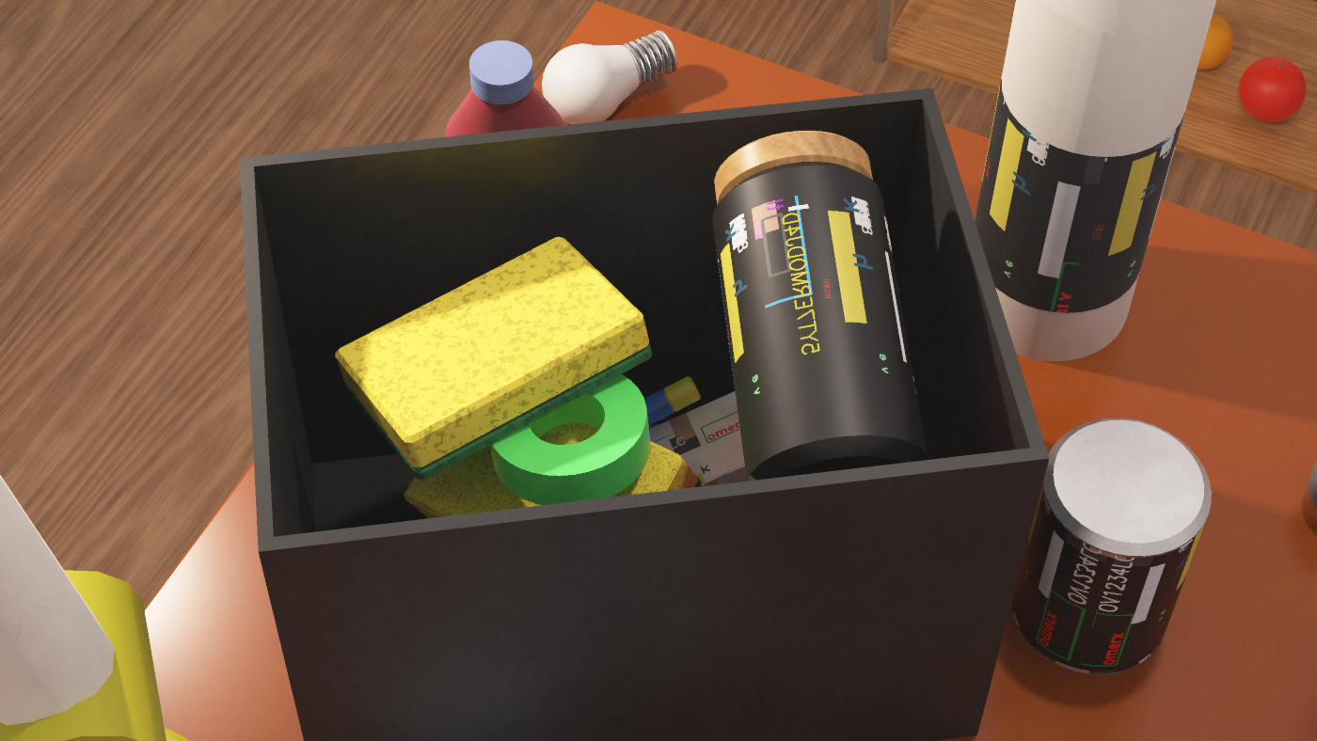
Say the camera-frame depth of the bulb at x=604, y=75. 48 inches
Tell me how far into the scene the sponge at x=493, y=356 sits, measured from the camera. 36 inches
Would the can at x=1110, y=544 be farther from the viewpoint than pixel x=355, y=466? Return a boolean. false
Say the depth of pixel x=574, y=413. 37 inches
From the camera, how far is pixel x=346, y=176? 37 inches
